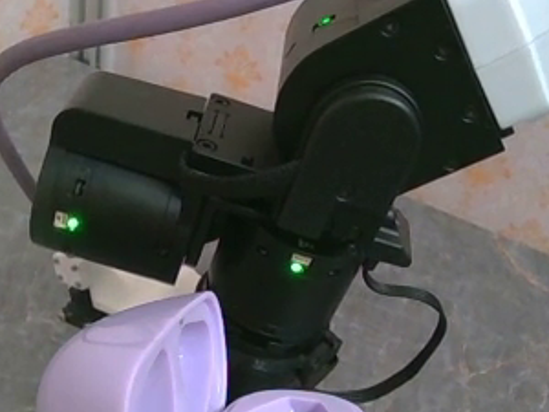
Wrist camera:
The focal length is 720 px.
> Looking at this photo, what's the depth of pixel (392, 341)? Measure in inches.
20.8 in
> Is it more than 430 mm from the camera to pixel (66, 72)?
yes
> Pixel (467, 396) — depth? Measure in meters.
0.495 m
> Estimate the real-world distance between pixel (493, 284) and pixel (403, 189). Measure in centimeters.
41.0 cm
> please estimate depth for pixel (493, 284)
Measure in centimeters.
61.6 cm
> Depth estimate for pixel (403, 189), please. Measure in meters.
0.240 m
